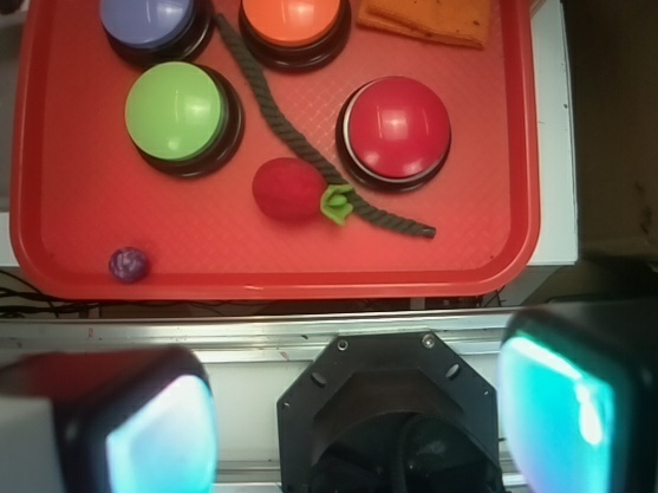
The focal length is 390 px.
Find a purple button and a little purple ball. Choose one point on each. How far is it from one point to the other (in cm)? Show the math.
Purple button: pixel (147, 4), depth ≈ 26.7 cm
Little purple ball: pixel (129, 263), depth ≈ 27.4 cm
Difference in the image plane ≈ 18.7 cm
Depth difference = 27.4 − 26.7 = 0.7 cm
Distance = √(difference in the image plane² + depth difference²) = √(18.7² + 0.7²) = 18.7 cm
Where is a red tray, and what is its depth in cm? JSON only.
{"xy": [520, 119], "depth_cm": 30.2}
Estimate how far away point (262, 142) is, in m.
0.298
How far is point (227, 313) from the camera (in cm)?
29.3
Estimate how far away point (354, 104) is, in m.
0.279
